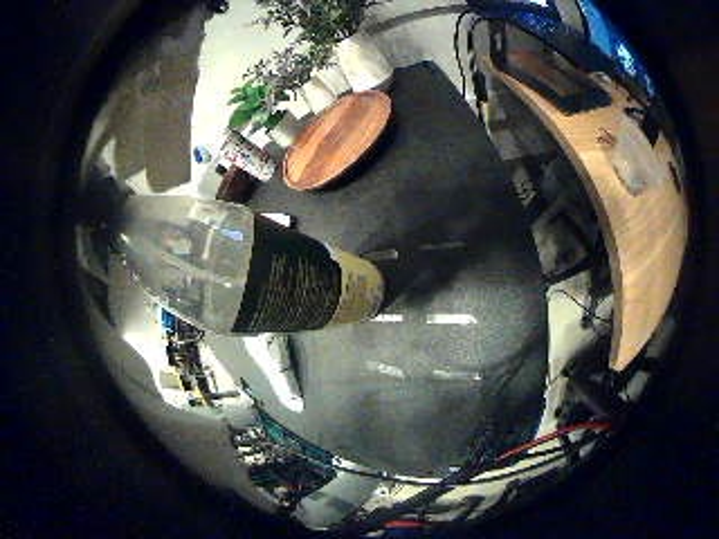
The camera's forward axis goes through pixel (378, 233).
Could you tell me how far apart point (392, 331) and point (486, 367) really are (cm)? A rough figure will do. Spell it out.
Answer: Eleven centimetres.
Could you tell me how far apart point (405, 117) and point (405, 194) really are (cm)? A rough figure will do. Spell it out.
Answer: Seventeen centimetres.
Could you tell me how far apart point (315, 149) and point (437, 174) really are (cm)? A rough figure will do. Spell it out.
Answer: Twenty-four centimetres.
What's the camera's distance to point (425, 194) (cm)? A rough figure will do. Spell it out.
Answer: Twenty-one centimetres.
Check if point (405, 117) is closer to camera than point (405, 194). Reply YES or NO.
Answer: NO.
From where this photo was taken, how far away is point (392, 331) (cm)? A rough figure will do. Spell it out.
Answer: Seventeen centimetres.
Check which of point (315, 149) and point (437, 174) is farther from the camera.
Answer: Point (315, 149).
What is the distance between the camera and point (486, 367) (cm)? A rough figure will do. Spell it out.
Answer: Twelve centimetres.
